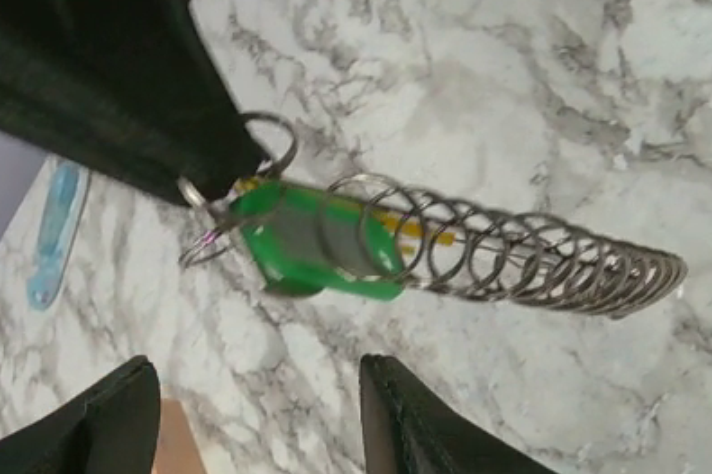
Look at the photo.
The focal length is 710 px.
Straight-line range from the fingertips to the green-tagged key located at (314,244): 1.3 in.
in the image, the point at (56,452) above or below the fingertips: Below.
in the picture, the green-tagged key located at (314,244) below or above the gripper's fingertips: Above.
